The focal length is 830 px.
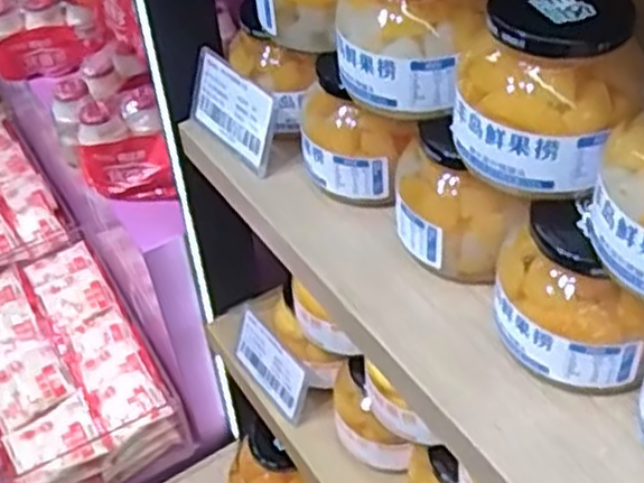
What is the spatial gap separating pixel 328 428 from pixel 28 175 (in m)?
0.690

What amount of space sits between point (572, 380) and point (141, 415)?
1.798 ft

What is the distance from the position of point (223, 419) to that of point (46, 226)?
0.373 metres

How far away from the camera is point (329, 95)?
1.687 ft

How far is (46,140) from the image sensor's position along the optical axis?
4.246 ft

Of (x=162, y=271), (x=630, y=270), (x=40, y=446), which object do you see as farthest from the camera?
(x=40, y=446)

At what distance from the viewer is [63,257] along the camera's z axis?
1031 mm

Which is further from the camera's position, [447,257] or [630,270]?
[447,257]

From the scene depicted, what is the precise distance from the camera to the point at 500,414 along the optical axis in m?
0.427

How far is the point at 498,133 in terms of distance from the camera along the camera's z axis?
389 mm

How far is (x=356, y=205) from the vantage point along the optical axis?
543 millimetres

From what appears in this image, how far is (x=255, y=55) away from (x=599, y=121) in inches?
10.66

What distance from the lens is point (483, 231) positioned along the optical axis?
1.532 feet

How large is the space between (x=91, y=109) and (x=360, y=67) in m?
0.368

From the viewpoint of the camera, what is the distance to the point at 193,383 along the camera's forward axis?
87.0 centimetres

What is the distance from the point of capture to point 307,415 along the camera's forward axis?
0.689 metres

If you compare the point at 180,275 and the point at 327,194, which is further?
the point at 180,275

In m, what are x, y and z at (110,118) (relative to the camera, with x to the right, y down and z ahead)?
(-0.190, -0.111, 0.743)

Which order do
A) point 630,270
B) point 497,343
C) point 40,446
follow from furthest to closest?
point 40,446, point 497,343, point 630,270

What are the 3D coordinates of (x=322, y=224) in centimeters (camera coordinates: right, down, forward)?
(0.0, -1.1, 54.3)

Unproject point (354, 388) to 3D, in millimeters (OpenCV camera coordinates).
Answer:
(24, 110, 633)

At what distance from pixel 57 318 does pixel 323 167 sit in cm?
55.7
